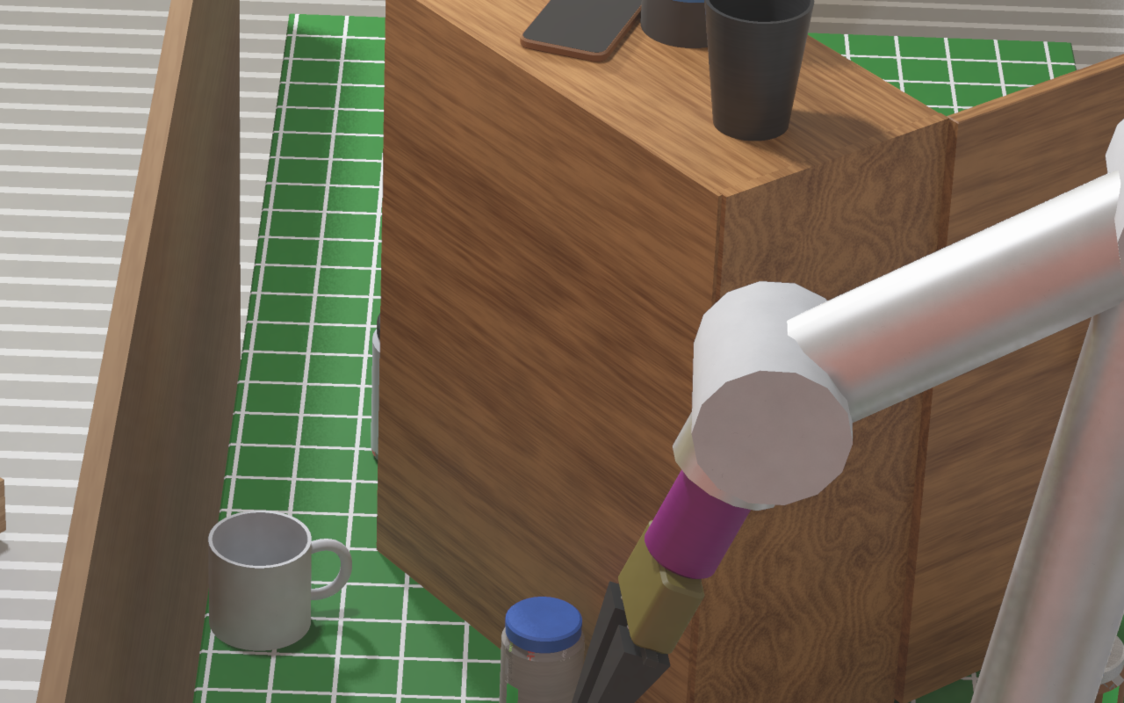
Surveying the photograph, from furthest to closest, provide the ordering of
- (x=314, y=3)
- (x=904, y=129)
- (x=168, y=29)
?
1. (x=314, y=3)
2. (x=168, y=29)
3. (x=904, y=129)

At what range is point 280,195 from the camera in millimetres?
4268

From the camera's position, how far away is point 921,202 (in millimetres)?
3315

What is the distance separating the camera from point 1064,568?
9.636ft

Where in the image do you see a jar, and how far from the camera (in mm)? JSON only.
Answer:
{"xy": [541, 652], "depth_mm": 3428}

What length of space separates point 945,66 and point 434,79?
122.6cm

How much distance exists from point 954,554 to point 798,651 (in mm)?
161

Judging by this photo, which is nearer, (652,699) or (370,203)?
(652,699)

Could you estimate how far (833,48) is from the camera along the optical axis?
4.580m

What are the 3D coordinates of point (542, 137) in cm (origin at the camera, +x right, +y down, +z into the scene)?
(-1.5, -16.6, 334.1)

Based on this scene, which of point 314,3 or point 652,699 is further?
point 314,3

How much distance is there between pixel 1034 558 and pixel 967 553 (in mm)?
582

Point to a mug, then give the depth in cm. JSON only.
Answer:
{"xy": [265, 579], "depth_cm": 357.3}

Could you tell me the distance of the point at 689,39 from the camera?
337.1 centimetres

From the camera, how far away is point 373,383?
382.6cm

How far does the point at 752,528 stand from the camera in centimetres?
336.3

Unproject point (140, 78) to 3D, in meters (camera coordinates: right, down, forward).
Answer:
(-0.573, -0.371, 5.866)

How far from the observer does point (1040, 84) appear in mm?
3344

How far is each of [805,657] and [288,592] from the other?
441 mm
